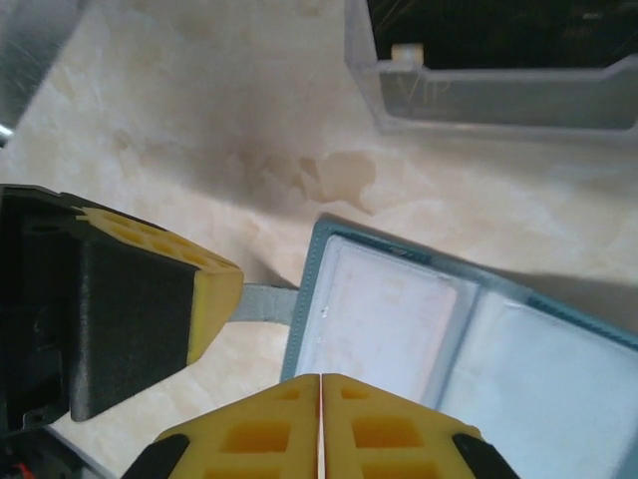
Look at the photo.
Q: camera to the surface at (538,392) distance pls
Measure in cm. Number only.
A: 16.5
Q: camera to the surface at (172,142) distance pls
Measure in cm. Number only.
A: 22.8
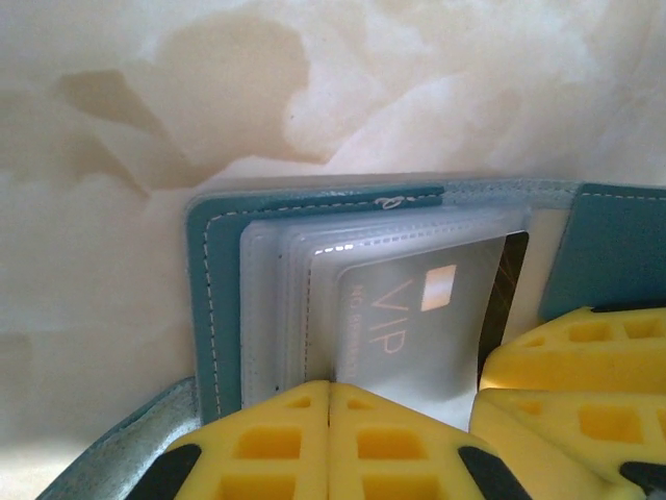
Q: camera to the surface at (393,420) distance pls
Measure in cm. Number only.
A: 7.3
Q: camera to the surface at (28,443) distance pls
Measure in cm. Number only.
A: 8.1
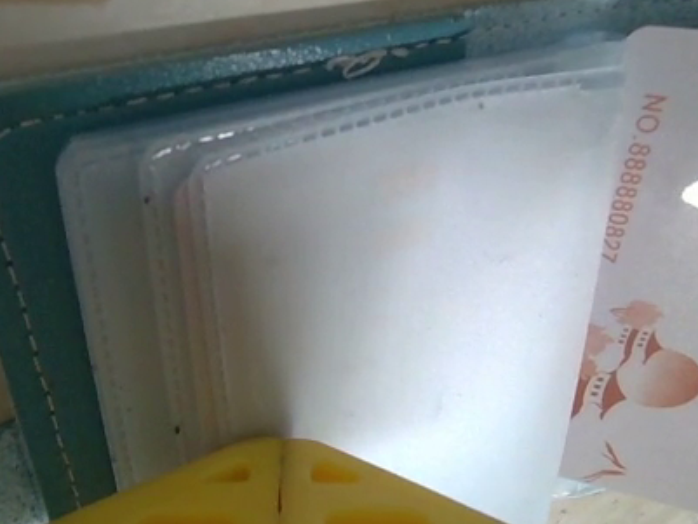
Q: camera to the surface at (148,305) distance pls
Measure in cm. Number only.
A: 7.4
Q: camera to the surface at (204,209) distance pls
Measure in cm. Number only.
A: 7.1
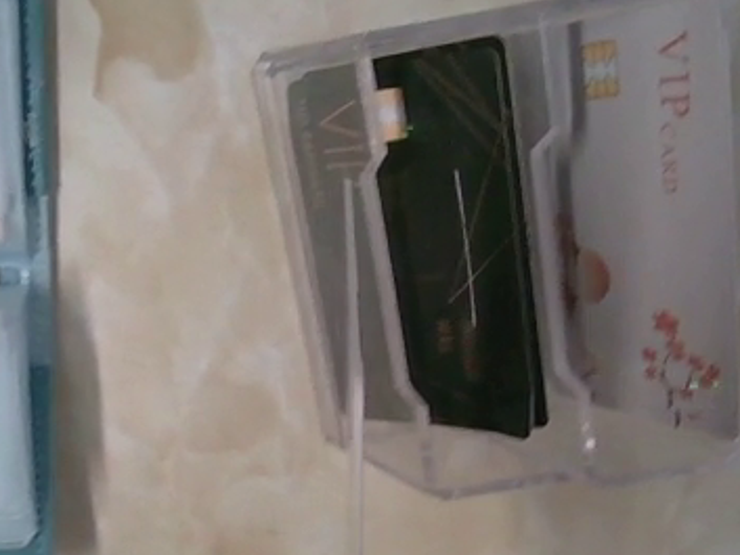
Q: camera to the surface at (537,426) distance pls
Measure in cm. Number only.
A: 18.4
Q: camera to the surface at (221,216) distance pls
Measure in cm. Number only.
A: 21.0
